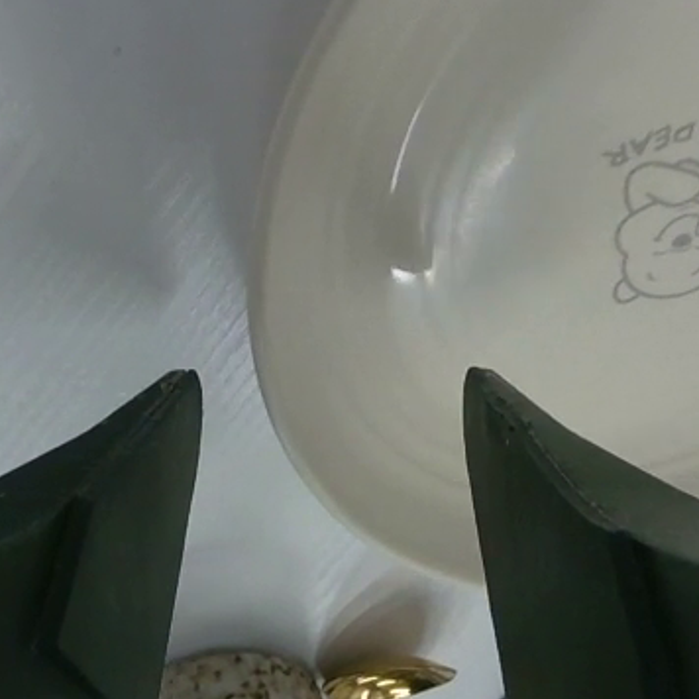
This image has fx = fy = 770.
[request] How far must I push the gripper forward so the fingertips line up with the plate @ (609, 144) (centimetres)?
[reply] 4.4
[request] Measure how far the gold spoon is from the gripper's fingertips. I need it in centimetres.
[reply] 13.0
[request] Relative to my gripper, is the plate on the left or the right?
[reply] right
